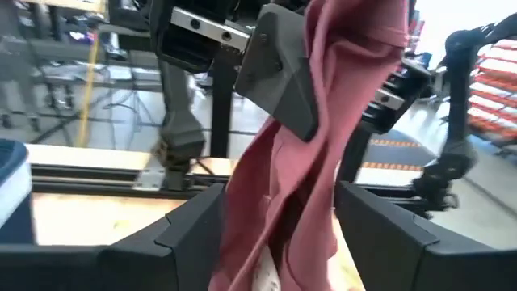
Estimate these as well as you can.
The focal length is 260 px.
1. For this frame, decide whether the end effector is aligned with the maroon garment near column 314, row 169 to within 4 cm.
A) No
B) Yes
B
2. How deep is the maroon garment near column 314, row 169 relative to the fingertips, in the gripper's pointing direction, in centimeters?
1.4 cm
